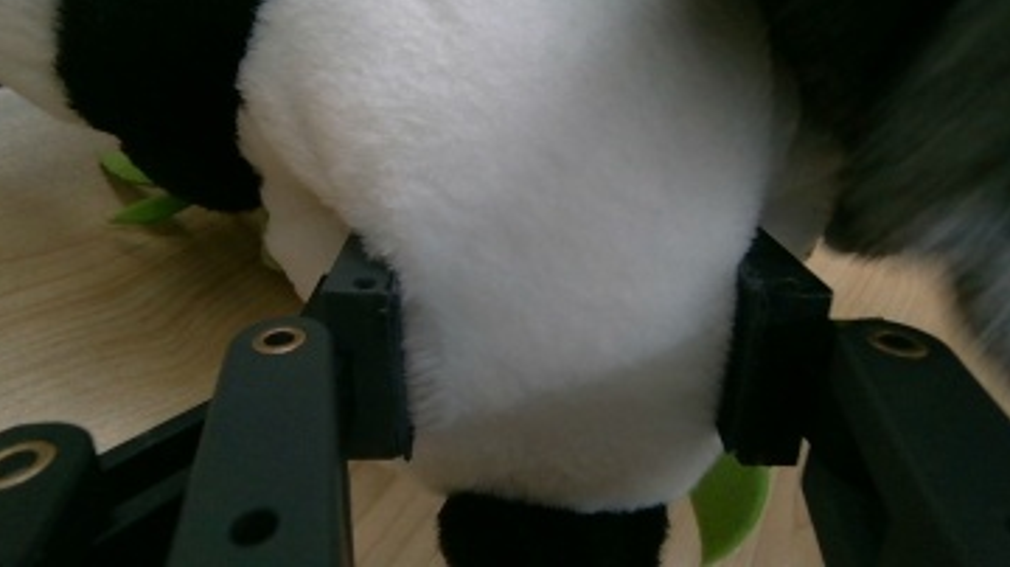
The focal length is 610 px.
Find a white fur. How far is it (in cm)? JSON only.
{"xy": [509, 68], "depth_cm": 7.4}
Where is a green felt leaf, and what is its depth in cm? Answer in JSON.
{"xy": [152, 209], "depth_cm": 17.7}
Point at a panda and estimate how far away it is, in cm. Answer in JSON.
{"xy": [461, 74], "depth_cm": 7.5}
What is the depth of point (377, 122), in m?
0.078
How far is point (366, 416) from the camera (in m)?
0.080
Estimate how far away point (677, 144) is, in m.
0.076
